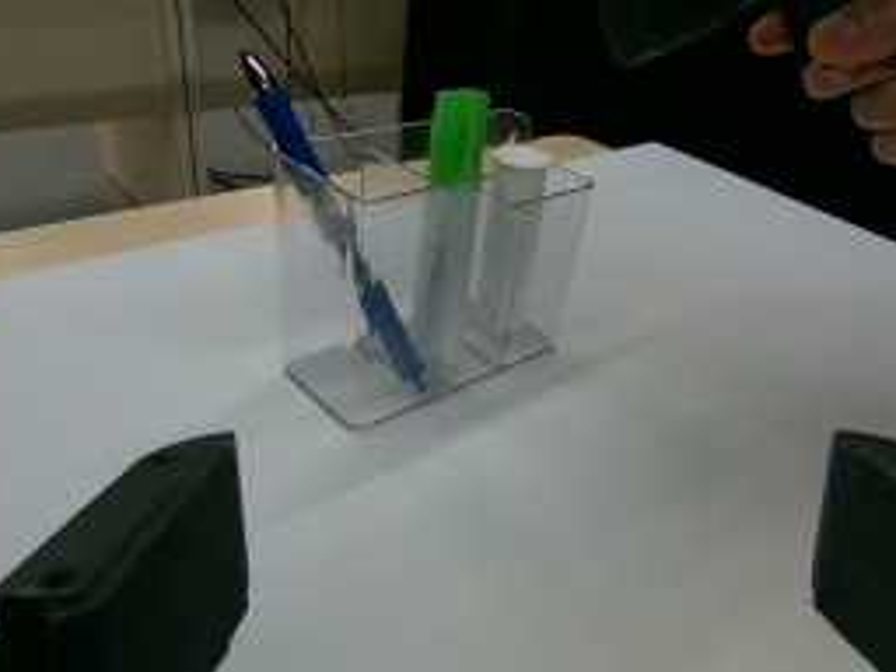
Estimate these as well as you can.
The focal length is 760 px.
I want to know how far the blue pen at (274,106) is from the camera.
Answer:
~27.7 cm.
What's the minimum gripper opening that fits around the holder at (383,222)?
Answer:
~13.0 cm.
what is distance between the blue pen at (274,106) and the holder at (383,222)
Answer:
~6.3 cm.
